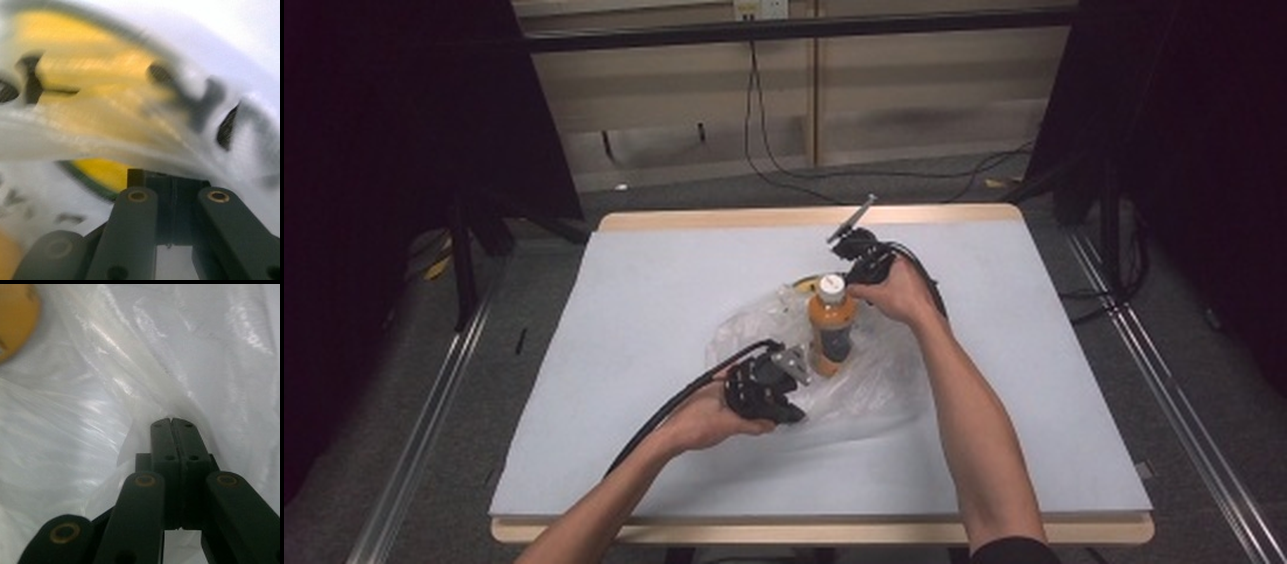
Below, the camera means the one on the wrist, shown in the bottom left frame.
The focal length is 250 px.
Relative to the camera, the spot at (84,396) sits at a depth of 12.1 cm.
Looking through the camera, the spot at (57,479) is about 11.4 cm away.
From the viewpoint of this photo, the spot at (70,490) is 11.4 cm away.
